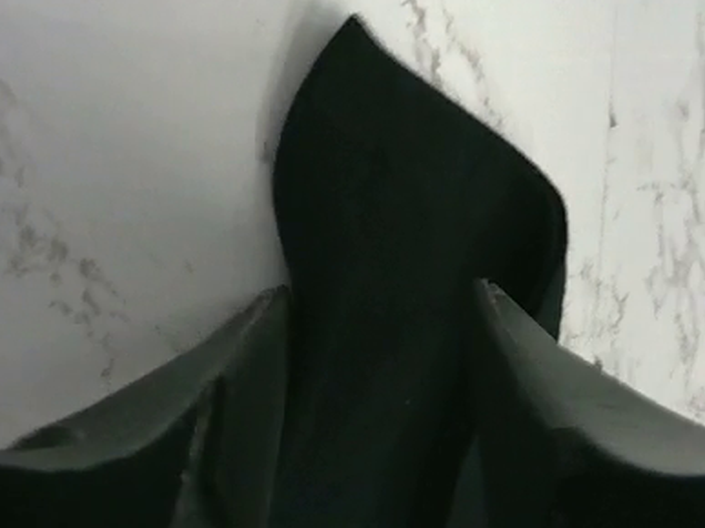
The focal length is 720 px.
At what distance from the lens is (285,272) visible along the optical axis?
0.154 m

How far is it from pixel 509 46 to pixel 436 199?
0.170ft

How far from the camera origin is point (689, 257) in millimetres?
277

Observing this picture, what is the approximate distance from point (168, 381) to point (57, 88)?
5.6cm

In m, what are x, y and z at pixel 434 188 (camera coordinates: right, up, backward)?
(0.020, 0.018, -0.168)

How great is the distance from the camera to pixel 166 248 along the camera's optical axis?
0.446 feet

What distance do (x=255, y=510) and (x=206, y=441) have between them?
0.032 metres

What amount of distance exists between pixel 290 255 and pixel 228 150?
2.6 centimetres

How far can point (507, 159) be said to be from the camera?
18.0cm

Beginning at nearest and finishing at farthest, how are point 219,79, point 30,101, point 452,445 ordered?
point 30,101 < point 219,79 < point 452,445

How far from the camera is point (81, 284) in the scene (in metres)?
0.127

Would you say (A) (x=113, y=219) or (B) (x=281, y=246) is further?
(B) (x=281, y=246)

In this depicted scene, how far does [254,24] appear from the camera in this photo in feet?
0.454

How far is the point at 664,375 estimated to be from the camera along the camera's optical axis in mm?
279

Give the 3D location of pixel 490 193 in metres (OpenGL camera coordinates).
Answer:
(0.035, 0.018, -0.179)

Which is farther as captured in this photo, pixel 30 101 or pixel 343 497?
pixel 343 497

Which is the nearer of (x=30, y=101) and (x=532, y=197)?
(x=30, y=101)

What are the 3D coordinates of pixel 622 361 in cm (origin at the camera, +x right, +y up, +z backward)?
(9.7, -3.5, -25.6)

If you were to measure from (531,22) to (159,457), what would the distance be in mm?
164

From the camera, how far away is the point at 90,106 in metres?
0.122

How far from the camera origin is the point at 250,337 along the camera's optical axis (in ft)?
0.367

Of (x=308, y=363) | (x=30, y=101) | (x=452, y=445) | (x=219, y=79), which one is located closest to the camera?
(x=30, y=101)

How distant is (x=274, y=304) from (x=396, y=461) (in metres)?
0.067
